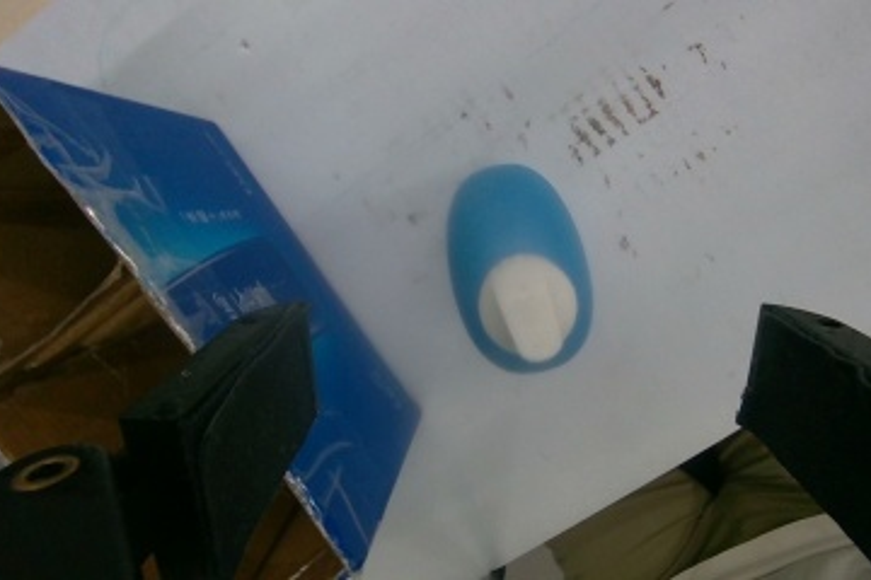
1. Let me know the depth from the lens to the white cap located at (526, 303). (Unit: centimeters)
16.8
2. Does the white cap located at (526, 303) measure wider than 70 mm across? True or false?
False.
